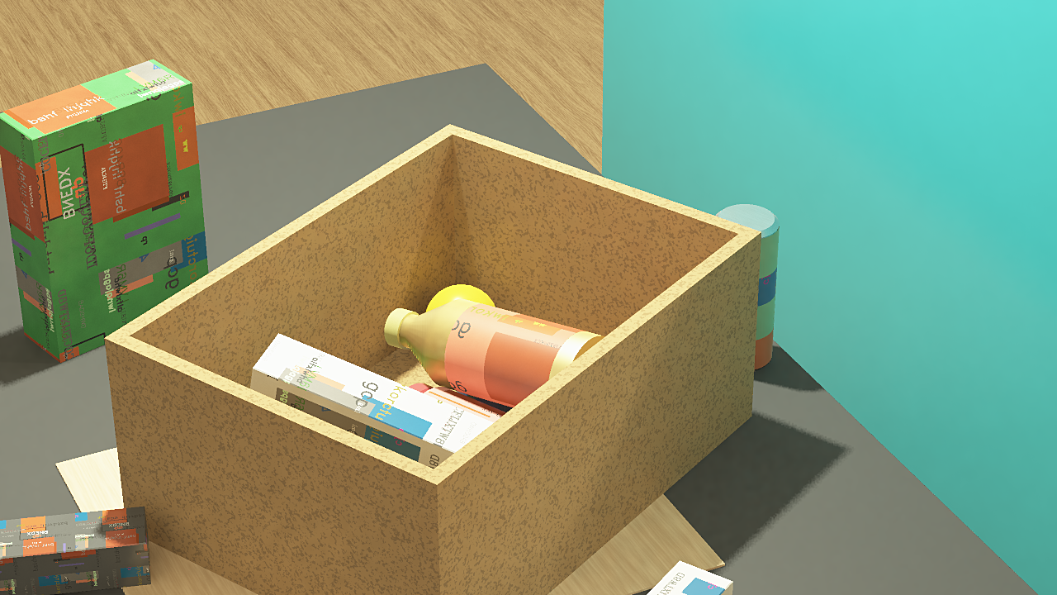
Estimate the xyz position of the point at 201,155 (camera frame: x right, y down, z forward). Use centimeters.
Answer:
(-31.1, -13.5, 232.2)

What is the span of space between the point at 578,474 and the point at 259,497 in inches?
8.90

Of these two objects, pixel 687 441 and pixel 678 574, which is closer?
pixel 678 574

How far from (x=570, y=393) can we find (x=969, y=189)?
1.515 ft

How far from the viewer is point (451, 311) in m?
1.826

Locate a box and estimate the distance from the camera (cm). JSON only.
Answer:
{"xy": [102, 204], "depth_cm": 198.0}

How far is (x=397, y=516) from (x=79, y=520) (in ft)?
0.924

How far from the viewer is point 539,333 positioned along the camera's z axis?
1.781 metres

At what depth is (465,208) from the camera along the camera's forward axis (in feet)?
6.631

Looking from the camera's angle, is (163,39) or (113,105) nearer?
(113,105)

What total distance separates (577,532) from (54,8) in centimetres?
267.0

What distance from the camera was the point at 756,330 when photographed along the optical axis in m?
1.902

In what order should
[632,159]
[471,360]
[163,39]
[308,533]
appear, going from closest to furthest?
1. [308,533]
2. [471,360]
3. [632,159]
4. [163,39]

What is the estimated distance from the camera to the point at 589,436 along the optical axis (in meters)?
1.732

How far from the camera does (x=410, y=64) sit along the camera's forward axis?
4017mm

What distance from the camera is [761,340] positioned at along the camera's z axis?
78.15 inches

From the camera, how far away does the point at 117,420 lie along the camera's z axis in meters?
1.768

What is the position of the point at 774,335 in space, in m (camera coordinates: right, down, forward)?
(0.237, 0.036, 2.351)
